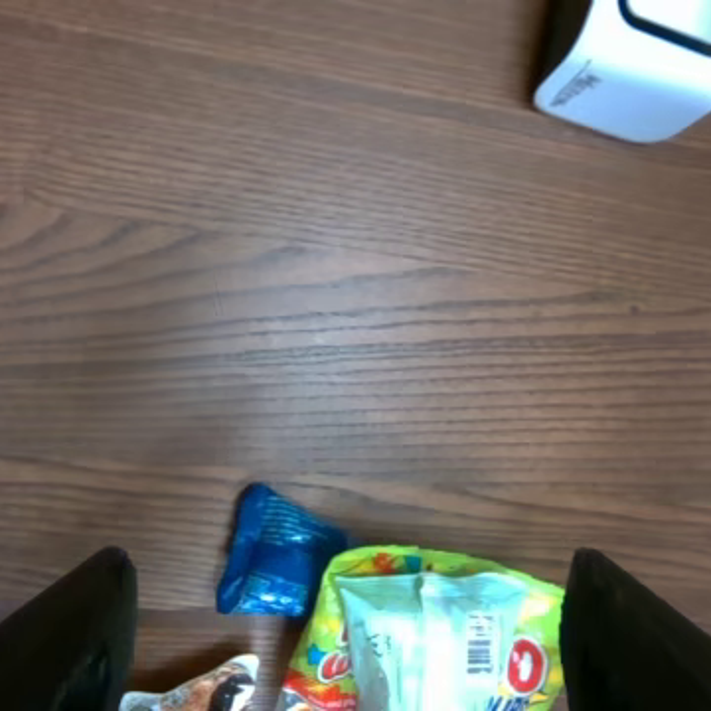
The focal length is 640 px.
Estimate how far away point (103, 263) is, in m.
0.32
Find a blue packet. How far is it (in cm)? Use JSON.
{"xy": [285, 550], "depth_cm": 31.0}
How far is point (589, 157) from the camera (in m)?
0.38
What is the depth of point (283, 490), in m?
0.34
